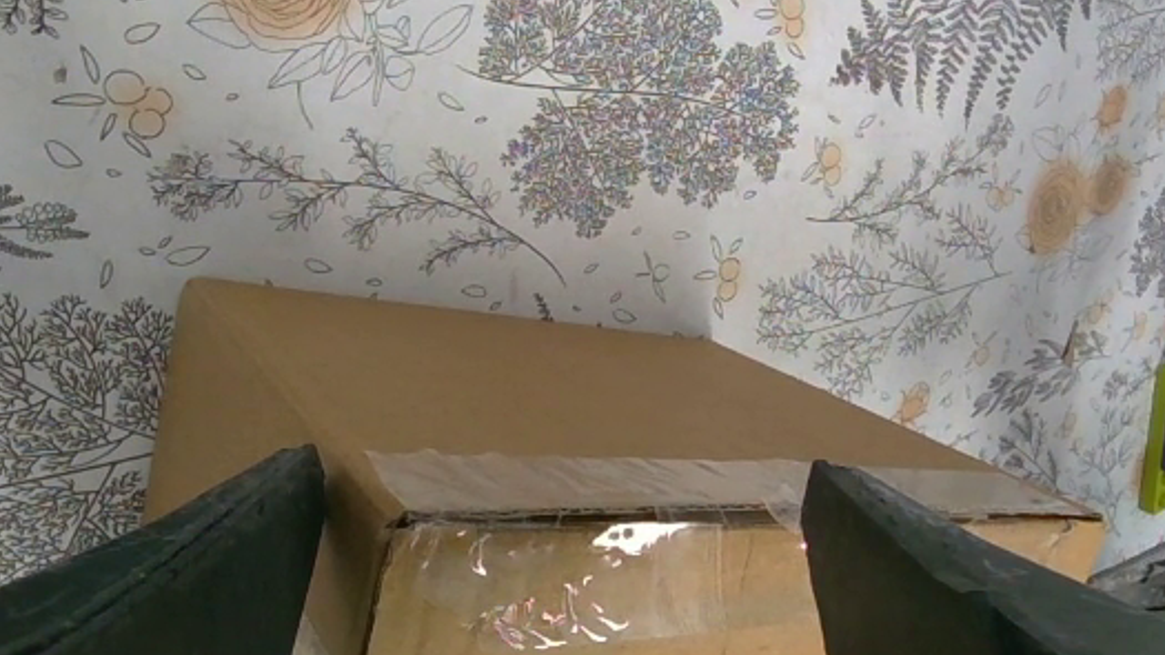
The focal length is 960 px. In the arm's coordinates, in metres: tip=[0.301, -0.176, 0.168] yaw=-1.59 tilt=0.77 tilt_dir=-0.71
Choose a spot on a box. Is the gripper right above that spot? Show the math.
Box: pixel (520, 438)
Going straight down, the gripper lands at: (480, 424)
Offset right in the image ≈ 0.010 m
Offset up in the image ≈ -0.006 m
Image right, in the arm's axes = (cos(yaw), sin(yaw)) = (cos(-1.59), sin(-1.59)) = (-0.019, -1.000)
Image up, in the arm's axes = (-sin(yaw), cos(yaw)) = (1.000, -0.019)
Move = offset right × image right + offset up × image up = 0.010 × (-0.019, -1.000) + (-0.006) × (1.000, -0.019) = (-0.006, -0.010) m
Target = tip + move = (0.301, -0.176) + (-0.006, -0.010) = (0.295, -0.186) m
Length of the move = √((-0.006)² + (-0.010)²) = 0.012 m
Lined up (within 0.02 m)? 0.012 < 0.02, so yes
